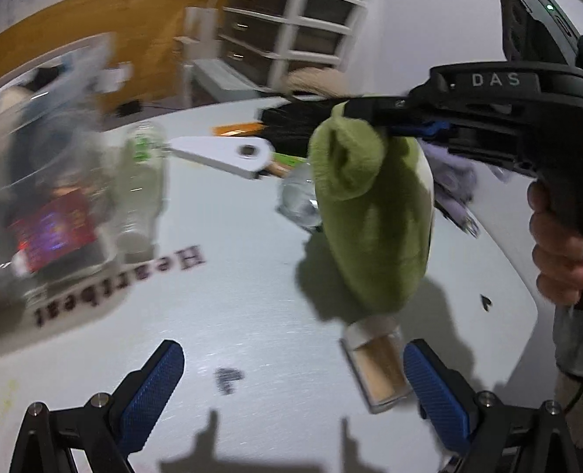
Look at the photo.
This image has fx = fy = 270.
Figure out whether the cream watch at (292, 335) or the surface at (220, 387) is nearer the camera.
No cream watch in view

Compute the depth of the surface at (408, 75) in camera coordinates. Report lengths in meters. Digits only.
0.463

Does the surface at (460, 257) lie beyond 0.2 m of the camera? Write 1 for yes and 0 for no.
1

